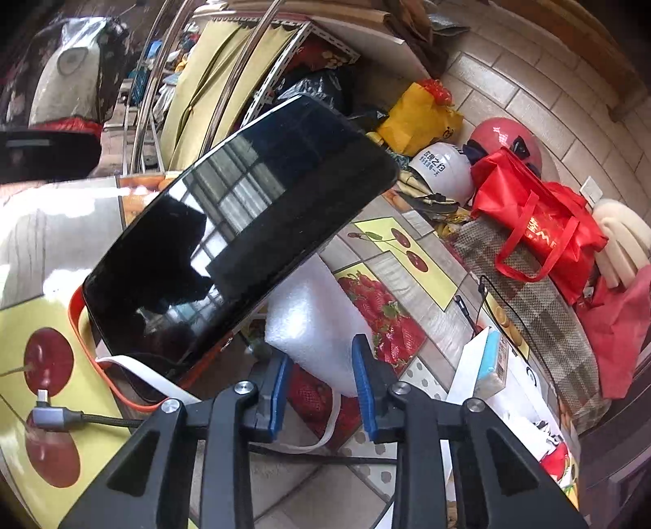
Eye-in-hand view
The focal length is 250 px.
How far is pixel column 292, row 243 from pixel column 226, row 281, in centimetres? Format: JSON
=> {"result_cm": 2.9}
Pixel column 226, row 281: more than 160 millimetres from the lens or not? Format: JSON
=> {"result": false}
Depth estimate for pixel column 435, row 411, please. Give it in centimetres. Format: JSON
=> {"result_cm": 6.2}
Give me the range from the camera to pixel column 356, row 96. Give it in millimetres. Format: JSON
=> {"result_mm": 868}
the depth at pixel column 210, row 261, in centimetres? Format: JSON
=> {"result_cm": 9.1}
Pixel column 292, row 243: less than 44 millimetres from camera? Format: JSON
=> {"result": false}
